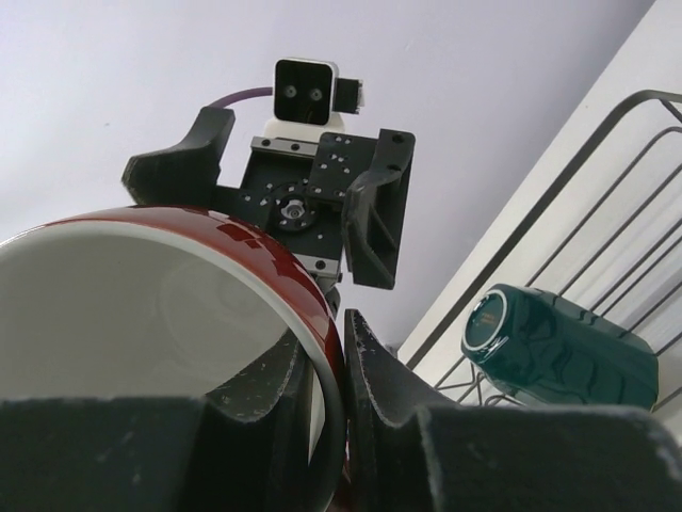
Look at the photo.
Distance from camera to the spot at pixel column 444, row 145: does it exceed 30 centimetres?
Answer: Yep
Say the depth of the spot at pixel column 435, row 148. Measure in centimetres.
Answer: Around 69.2 centimetres
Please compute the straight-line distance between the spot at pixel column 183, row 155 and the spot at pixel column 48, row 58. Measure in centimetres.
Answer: Around 68.6 centimetres
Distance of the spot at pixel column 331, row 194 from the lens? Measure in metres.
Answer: Around 0.253 metres
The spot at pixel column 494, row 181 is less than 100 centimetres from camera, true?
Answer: Yep
